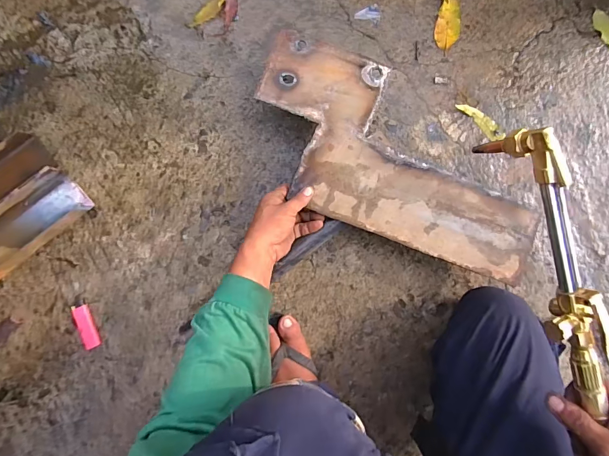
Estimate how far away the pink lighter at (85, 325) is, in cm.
57.5
